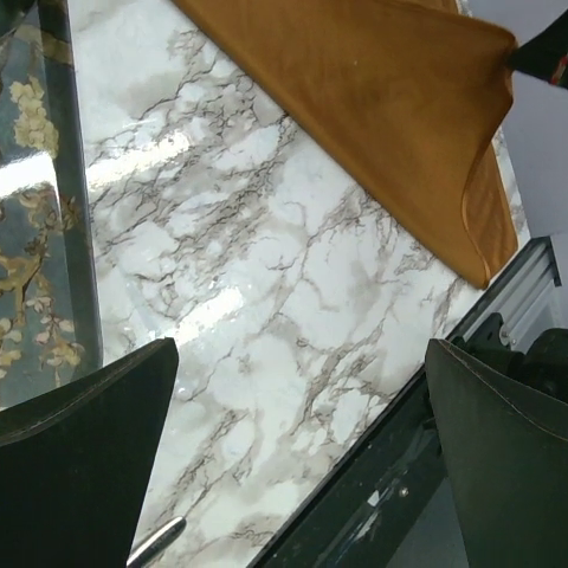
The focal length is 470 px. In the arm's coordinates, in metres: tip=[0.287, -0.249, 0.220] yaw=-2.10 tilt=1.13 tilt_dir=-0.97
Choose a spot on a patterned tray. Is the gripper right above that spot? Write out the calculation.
Patterned tray: pixel (17, 304)
Where the gripper would land: (100, 337)
Offset right in the image ≈ -0.049 m
Offset up in the image ≈ 0.020 m
Image right, in the arm's axes = (cos(yaw), sin(yaw)) = (cos(-2.10), sin(-2.10)) = (-0.505, -0.863)
Image up, in the arm's axes = (-sin(yaw), cos(yaw)) = (0.863, -0.505)
Move = offset right · image right + offset up · image up = -0.049 · (-0.505, -0.863) + 0.020 · (0.863, -0.505) = (0.042, 0.032) m
Goal = tip + move = (0.287, -0.249) + (0.042, 0.032) = (0.329, -0.217) m
Distance to move = √(0.042² + 0.032²) = 0.053 m
Lined up (within 0.02 m)? 0.053 ≥ 0.02, so no
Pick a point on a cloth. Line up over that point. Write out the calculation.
Cloth: pixel (395, 83)
Where the gripper would land: (100, 337)
Offset right in the image ≈ 0.278 m
Offset up in the image ≈ 0.262 m
Image right, in the arm's axes = (cos(yaw), sin(yaw)) = (cos(-2.10), sin(-2.10)) = (-0.505, -0.863)
Image up, in the arm's axes = (-sin(yaw), cos(yaw)) = (0.863, -0.505)
Move = offset right · image right + offset up · image up = 0.278 · (-0.505, -0.863) + 0.262 · (0.863, -0.505) = (0.086, -0.372) m
Goal = tip + move = (0.287, -0.249) + (0.086, -0.372) = (0.373, -0.621) m
Distance to move = √(0.086² + (-0.372)²) = 0.382 m
Lined up already (within 0.02 m)? 0.382 ≥ 0.02, so no
